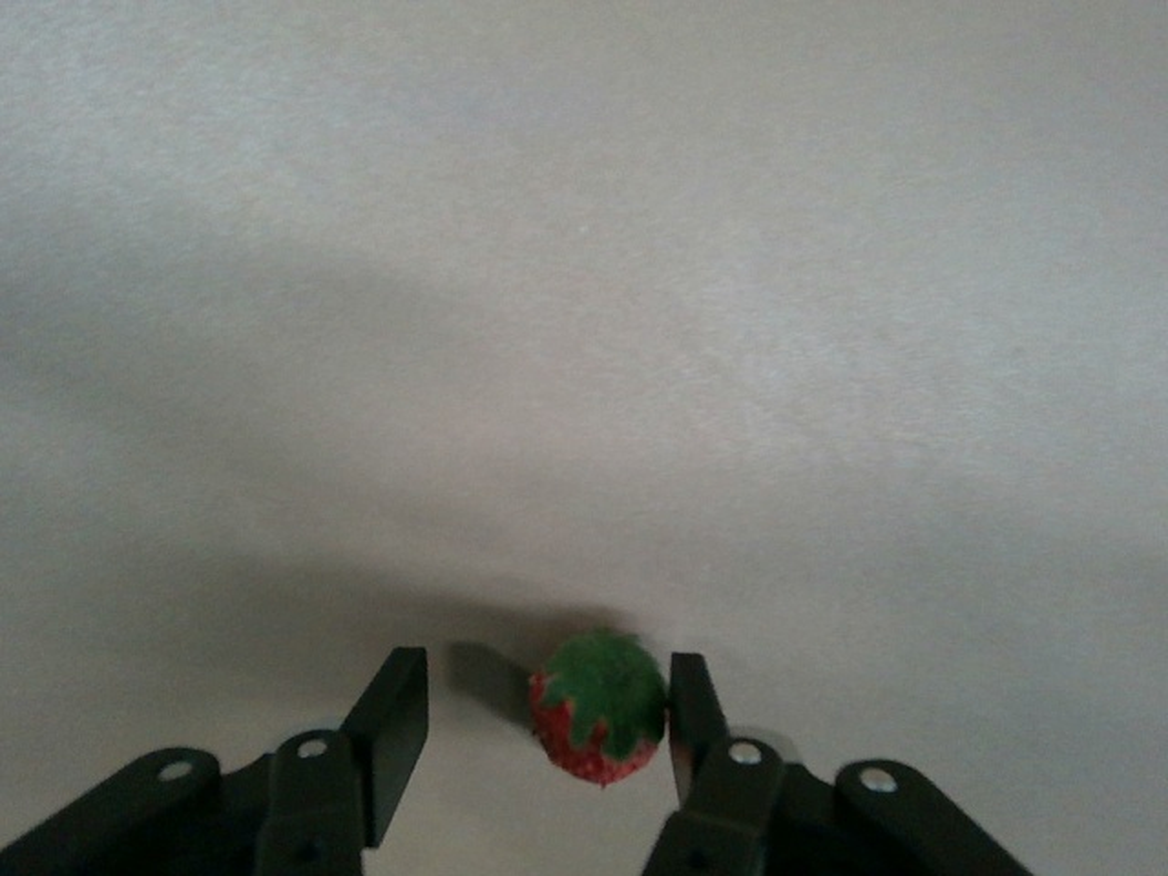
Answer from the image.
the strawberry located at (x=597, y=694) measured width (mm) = 28
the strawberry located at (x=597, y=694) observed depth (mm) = 143
